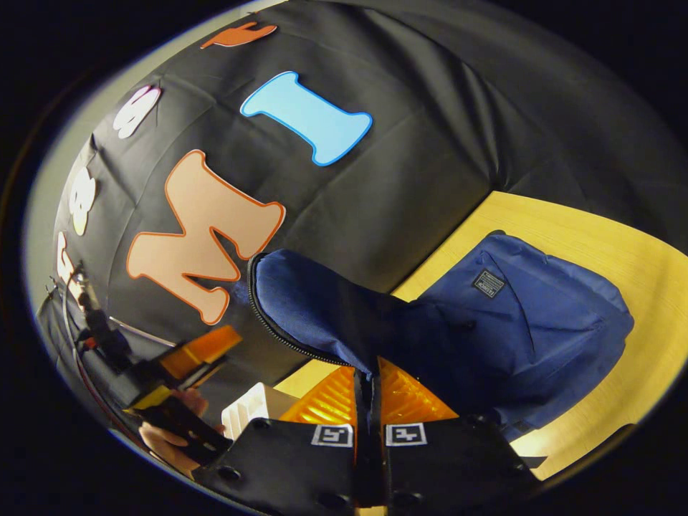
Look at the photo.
### The point at (271, 385) vs the point at (297, 180): how much deeper into the scene is the first, in cm?
My estimate is 22.2 centimeters.

### What depth would a depth sensor at the camera report for the point at (365, 234), in cm?
I'd estimate 47.9 centimeters.

### How far does the point at (390, 170) lie from the point of view of this shot, in cm?
It's roughly 42.9 centimeters from the lens.

### From the point at (448, 129), how far is the point at (365, 234), in cm?
Around 33.3 centimeters.

